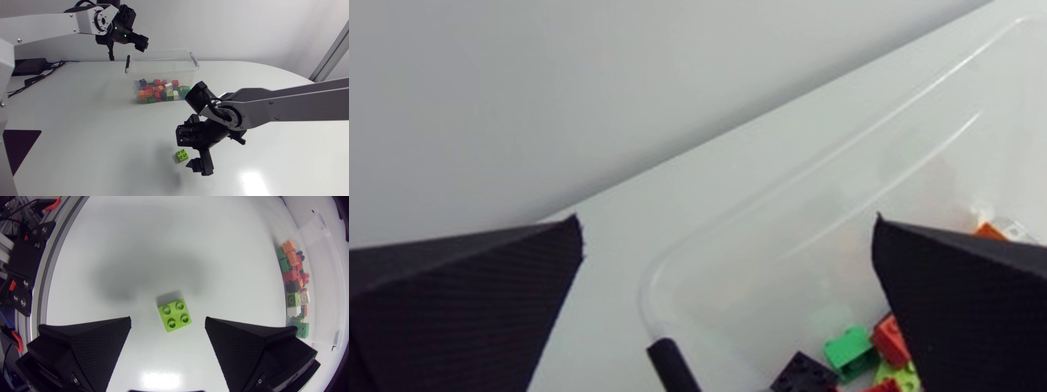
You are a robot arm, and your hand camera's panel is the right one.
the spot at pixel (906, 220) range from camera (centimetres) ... 26.4
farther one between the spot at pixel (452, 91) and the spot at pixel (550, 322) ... spot at pixel (452, 91)
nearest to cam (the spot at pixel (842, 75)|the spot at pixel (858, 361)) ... spot at pixel (858, 361)
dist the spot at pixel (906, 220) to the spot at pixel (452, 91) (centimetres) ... 39.9
